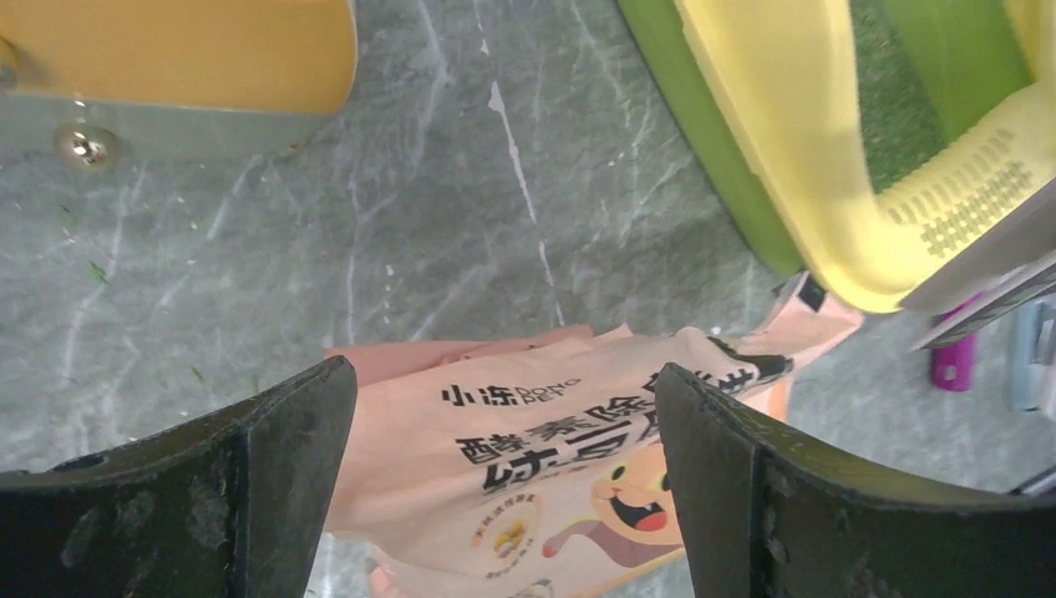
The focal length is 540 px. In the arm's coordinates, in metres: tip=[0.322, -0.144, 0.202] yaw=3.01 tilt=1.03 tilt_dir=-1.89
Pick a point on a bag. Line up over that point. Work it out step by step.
Bag: at (511, 420)
Going straight down, the gripper lands at: (449, 365)
Error right in the image ≈ 0.021 m
Error up in the image ≈ -0.022 m
Image right, in the arm's axes = (cos(yaw), sin(yaw)) = (cos(3.01), sin(3.01)) = (-0.991, 0.131)
Image up, in the arm's axes = (-sin(yaw), cos(yaw)) = (-0.131, -0.991)
Move = error right × image right + error up × image up = 0.021 × (-0.991, 0.131) + (-0.022) × (-0.131, -0.991) = (-0.018, 0.025) m
New position = tip + move = (0.322, -0.144) + (-0.018, 0.025) = (0.304, -0.119) m
Length of the move = √((-0.018)² + 0.025²) = 0.031 m
Lined up to begin with (within 0.02 m)? 0.031 ≥ 0.02, so no
